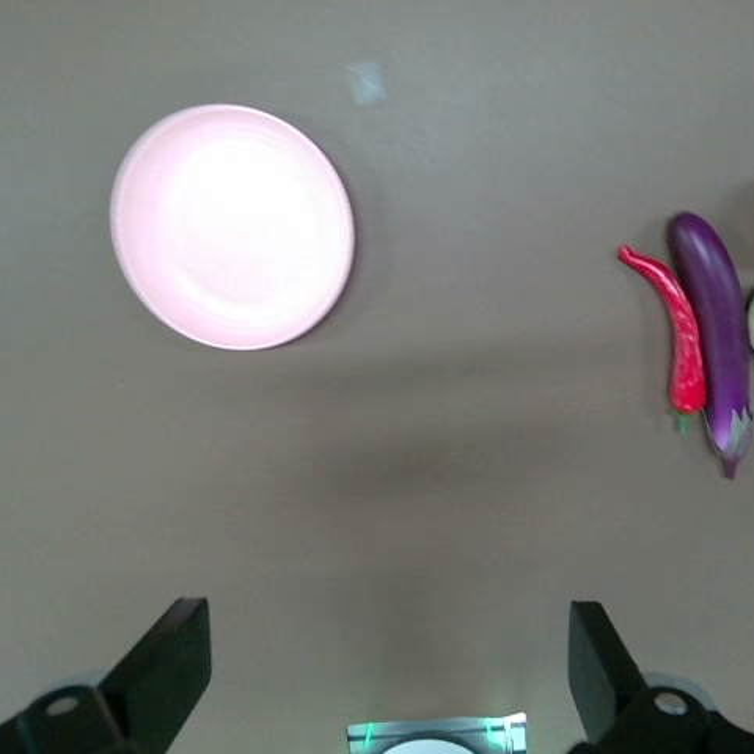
Q: how much the gripper must go left-right, up-down and front-back for touching the chili at (679, 324)?
A: 22.6 cm to the right, 8.2 cm up and 37.3 cm forward.
Q: how far forward along the gripper's axis is the pink plate at (233, 223) relative to the finger tips
A: ~37.1 cm.
Q: For alignment with the pink plate at (233, 223), how should the TCP move sideways and vertically in the tool frame?
A: 15.9 cm to the left and 16.7 cm up.
